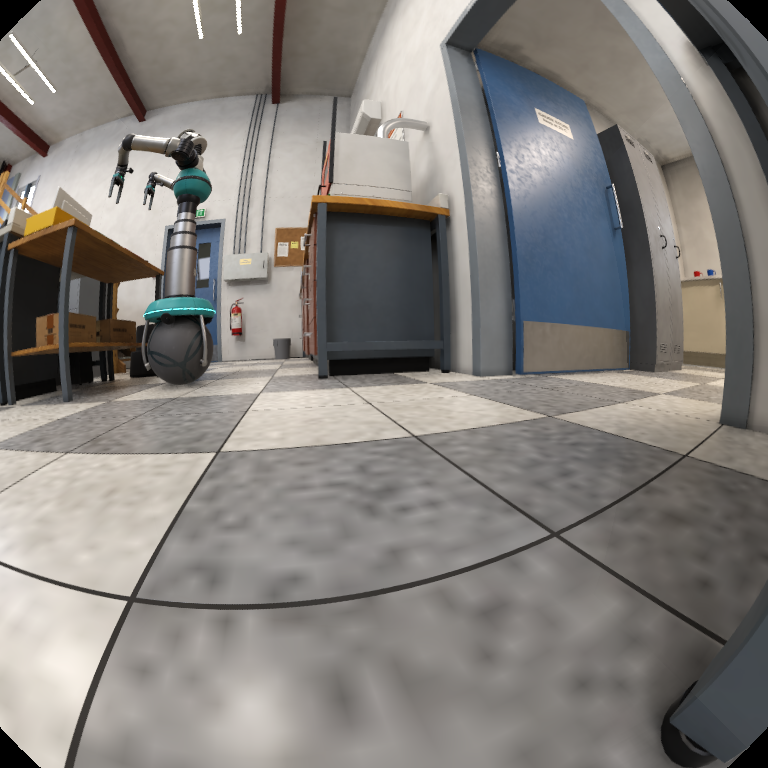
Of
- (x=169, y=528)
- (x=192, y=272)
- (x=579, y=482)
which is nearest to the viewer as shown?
(x=169, y=528)

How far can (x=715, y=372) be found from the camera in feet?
4.661

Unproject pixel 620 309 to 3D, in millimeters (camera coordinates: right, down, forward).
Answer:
(1422, -448, 1452)

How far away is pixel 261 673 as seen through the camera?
0.090 metres

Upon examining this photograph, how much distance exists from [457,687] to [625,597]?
11.4 centimetres

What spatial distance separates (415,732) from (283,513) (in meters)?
0.210

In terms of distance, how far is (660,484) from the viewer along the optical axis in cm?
22.8

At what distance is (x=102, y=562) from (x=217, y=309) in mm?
4369

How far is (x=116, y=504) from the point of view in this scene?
0.215m

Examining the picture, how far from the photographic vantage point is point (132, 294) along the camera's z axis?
11.026 ft

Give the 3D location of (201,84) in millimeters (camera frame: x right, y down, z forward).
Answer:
(-2969, -4873, 2695)

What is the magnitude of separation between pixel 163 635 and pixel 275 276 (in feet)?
14.552

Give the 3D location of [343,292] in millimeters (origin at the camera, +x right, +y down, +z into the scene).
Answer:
(-192, -433, 1419)

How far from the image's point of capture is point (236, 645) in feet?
0.343

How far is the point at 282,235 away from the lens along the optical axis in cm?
390.6

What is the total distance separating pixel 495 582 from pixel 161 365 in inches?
55.84

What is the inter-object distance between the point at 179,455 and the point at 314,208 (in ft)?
4.339

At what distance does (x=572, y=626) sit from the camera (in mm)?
107

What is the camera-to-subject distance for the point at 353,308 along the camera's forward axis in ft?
4.730

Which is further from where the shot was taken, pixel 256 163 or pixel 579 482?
pixel 256 163

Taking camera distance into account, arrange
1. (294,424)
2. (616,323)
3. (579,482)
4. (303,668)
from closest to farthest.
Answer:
(303,668) < (579,482) < (294,424) < (616,323)

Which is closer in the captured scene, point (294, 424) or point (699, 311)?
point (294, 424)
